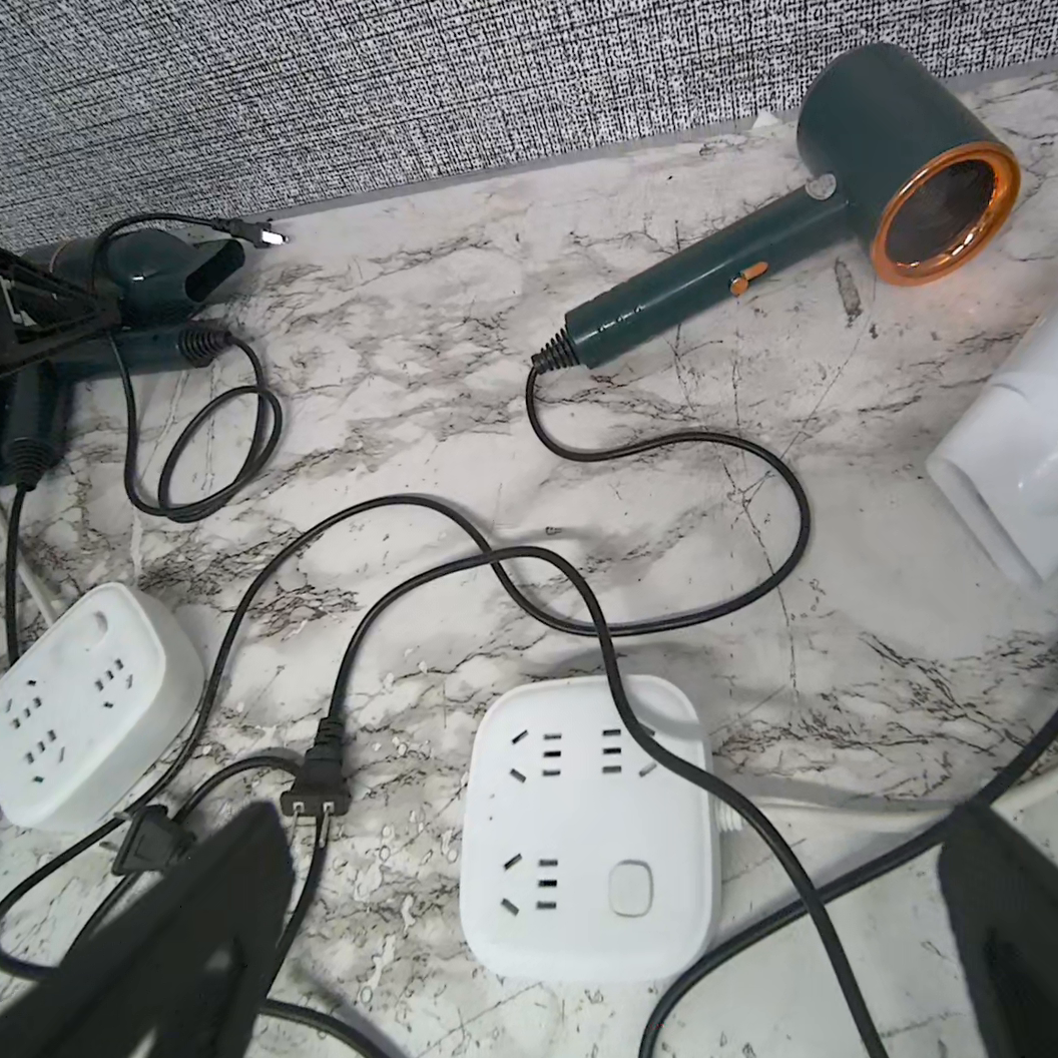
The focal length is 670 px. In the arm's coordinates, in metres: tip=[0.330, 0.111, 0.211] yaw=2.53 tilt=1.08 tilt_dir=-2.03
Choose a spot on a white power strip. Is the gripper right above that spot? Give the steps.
White power strip: at (577, 883)
Going straight down, the gripper lands at: (756, 917)
Error right in the image ~ -0.062 m
Error up in the image ~ 0.009 m
Image right, in the arm's axes = (cos(yaw), sin(yaw)) = (cos(2.53), sin(2.53)) = (-0.819, 0.574)
Image up, in the arm's axes = (-sin(yaw), cos(yaw)) = (-0.574, -0.819)
Move = error right * image right + error up * image up = -0.062 * (-0.819, 0.574) + 0.009 * (-0.574, -0.819) = (0.046, -0.043) m
Goal = tip + move = (0.330, 0.111) + (0.046, -0.043) = (0.376, 0.068) m
Length of the move = sqrt(0.046**2 + (-0.043)**2) = 0.063 m
Lined up (within 0.02 m)? 0.063 >= 0.02, so no
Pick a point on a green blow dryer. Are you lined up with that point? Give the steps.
Green blow dryer: at (881, 142)
Going straight down, the gripper lands at: (756, 917)
Error right in the image ~ 0.100 m
Error up in the image ~ 0.305 m
Image right, in the arm's axes = (cos(yaw), sin(yaw)) = (cos(2.53), sin(2.53)) = (-0.819, 0.574)
Image up, in the arm's axes = (-sin(yaw), cos(yaw)) = (-0.574, -0.819)
Move = error right * image right + error up * image up = 0.100 * (-0.819, 0.574) + 0.305 * (-0.574, -0.819) = (-0.257, -0.192) m
Goal = tip + move = (0.330, 0.111) + (-0.257, -0.192) = (0.073, -0.081) m
Length of the move = sqrt((-0.257)**2 + (-0.192)**2) = 0.321 m
Lined up (within 0.02 m)? 0.321 >= 0.02, so no
